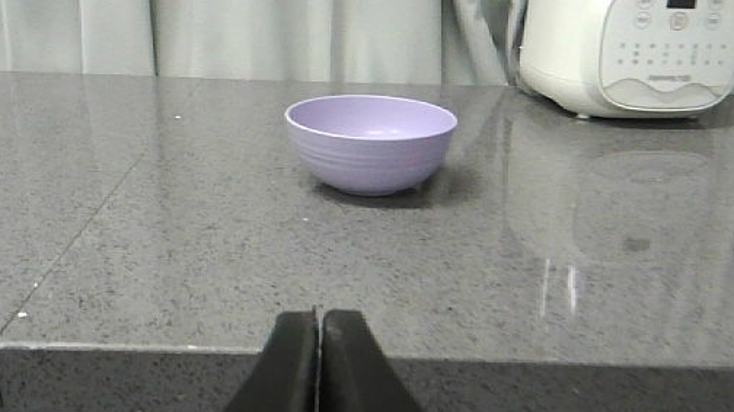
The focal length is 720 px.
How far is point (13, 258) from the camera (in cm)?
44.8
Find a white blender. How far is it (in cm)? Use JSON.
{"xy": [635, 24], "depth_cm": 72.7}
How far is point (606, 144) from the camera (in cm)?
71.6
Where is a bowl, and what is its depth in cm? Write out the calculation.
Pixel: (367, 144)
Opposite edges: (296, 145), (447, 145)
Apparent size = 447 − 296 = 151 px
Actual size ≈ 11.2 cm
Depth = focal length × actual size ÷ apparent size = 720 × 11.2 ÷ 151 = 53.4 cm
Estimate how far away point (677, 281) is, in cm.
44.2
